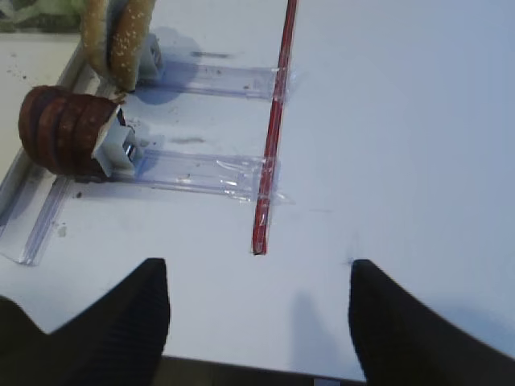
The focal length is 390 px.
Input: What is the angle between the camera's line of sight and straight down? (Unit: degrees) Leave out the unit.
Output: 29
